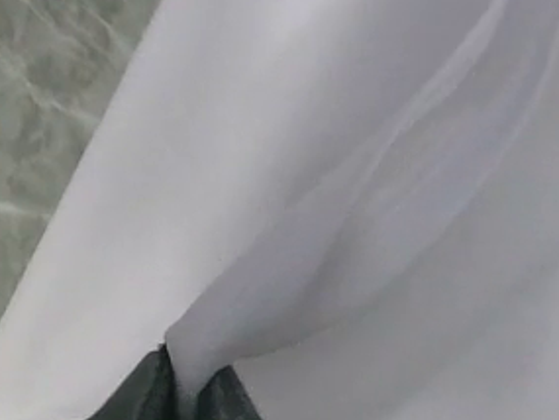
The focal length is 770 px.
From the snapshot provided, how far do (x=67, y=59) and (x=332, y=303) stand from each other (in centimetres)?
10.3

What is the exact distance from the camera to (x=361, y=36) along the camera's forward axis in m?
0.214

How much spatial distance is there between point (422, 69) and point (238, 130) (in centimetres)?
5.2

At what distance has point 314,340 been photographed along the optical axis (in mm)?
213

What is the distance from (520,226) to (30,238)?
0.462 ft

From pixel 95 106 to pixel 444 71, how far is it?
0.321 ft

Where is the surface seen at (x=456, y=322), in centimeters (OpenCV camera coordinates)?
(4.9, 3.2, 21.5)

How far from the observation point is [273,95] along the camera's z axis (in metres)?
0.218

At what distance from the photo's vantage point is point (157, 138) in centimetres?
22.2

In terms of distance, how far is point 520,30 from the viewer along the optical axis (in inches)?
8.21

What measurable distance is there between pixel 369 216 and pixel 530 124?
0.048 metres

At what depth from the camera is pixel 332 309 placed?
0.209 m

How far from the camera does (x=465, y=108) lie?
21.2 centimetres

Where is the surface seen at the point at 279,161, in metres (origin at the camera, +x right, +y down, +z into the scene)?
(0.000, -0.013, 0.219)

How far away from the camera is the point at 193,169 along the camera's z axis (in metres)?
0.222

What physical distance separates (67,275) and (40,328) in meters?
0.019

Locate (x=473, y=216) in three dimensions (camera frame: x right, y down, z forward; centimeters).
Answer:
(5.2, 0.2, 21.2)

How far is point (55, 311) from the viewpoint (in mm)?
229

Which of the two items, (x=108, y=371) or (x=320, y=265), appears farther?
(x=108, y=371)
